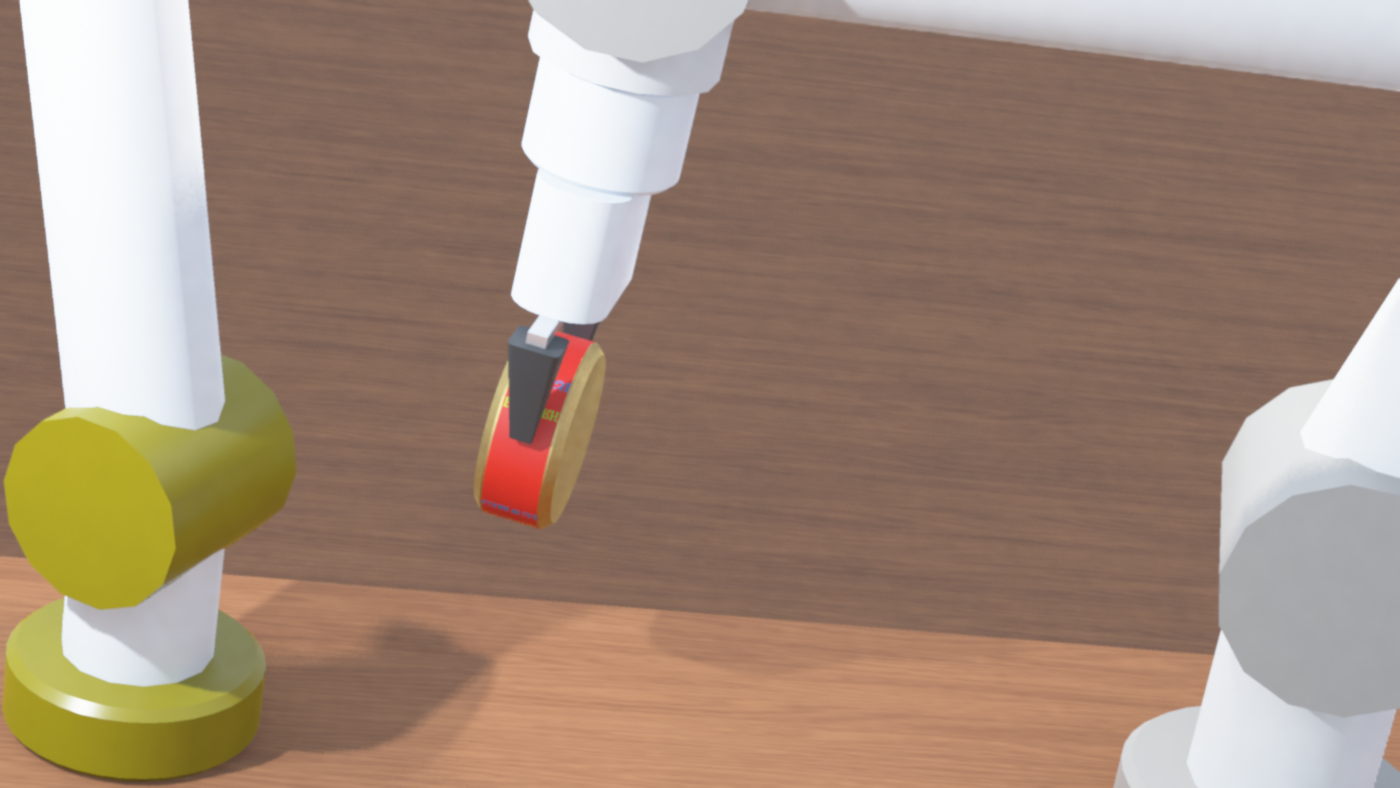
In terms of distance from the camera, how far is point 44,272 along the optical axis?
3.84m

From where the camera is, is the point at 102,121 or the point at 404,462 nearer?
the point at 102,121

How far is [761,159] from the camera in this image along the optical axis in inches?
183.48

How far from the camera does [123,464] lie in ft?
3.87

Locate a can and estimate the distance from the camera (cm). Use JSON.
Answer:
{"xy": [554, 448], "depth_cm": 126.4}

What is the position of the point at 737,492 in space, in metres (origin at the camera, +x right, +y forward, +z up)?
(0.045, 3.569, -0.118)

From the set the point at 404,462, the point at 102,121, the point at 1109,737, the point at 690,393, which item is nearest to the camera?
the point at 102,121

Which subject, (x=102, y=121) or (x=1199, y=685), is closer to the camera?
(x=102, y=121)

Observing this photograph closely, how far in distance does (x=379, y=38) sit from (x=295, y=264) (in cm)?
100.4

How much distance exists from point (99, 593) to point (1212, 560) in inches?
100.43

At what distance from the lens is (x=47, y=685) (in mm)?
1228

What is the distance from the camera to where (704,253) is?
426.0cm

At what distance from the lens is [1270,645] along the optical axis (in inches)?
48.19

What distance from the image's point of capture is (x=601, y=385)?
1328mm

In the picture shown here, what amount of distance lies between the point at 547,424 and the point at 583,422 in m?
0.04

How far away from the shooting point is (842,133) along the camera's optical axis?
15.865 ft

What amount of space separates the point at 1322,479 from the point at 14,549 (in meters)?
2.20

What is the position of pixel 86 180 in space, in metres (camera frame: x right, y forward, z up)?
(-0.239, 1.161, 0.083)
